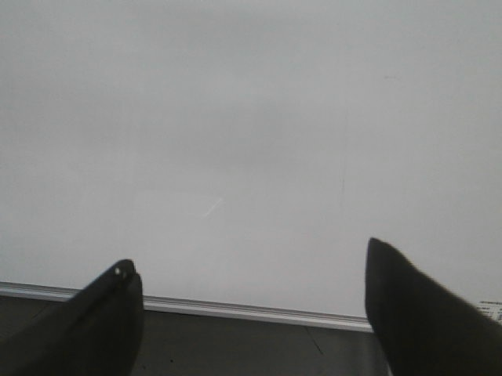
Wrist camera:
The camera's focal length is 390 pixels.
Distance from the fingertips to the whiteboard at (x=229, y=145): 225 millimeters.
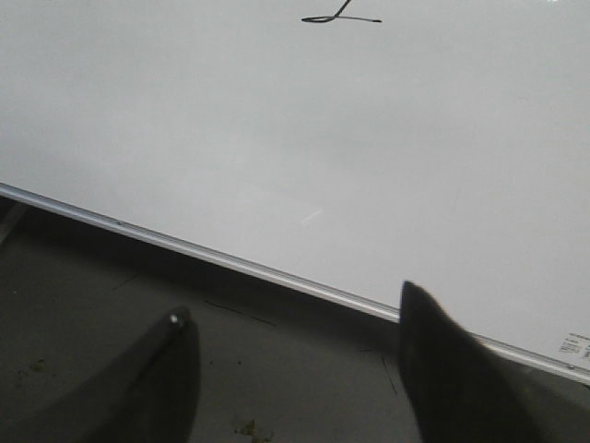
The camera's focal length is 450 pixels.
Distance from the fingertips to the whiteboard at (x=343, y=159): 343 millimeters.
